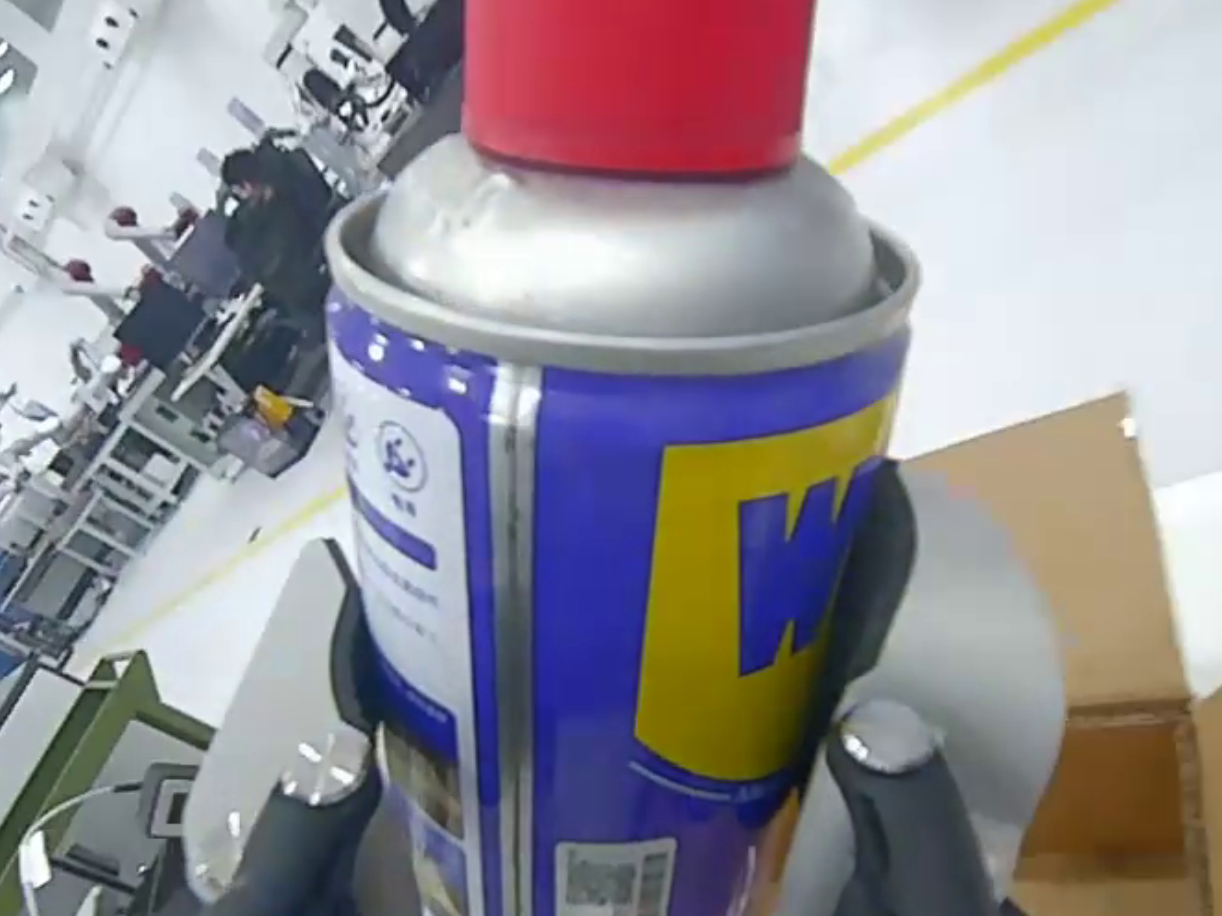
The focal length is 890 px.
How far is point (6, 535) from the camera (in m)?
6.079
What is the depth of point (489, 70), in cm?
7.7
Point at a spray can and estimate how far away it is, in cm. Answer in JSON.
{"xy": [616, 334], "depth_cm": 7.3}
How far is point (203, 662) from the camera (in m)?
4.192
